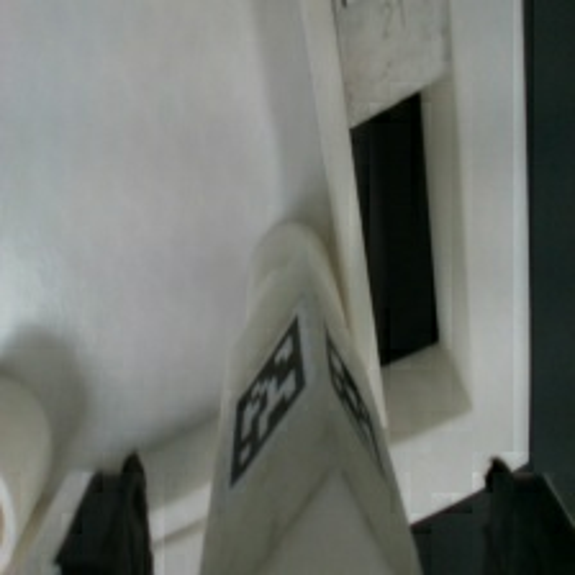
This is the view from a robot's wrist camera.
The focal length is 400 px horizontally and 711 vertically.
The spot at pixel (322, 342) sits 8.9 centimeters from the camera.
The spot at pixel (378, 124) sits 14.6 centimeters from the camera.
The spot at pixel (278, 381) sits 9.0 centimeters from the camera.
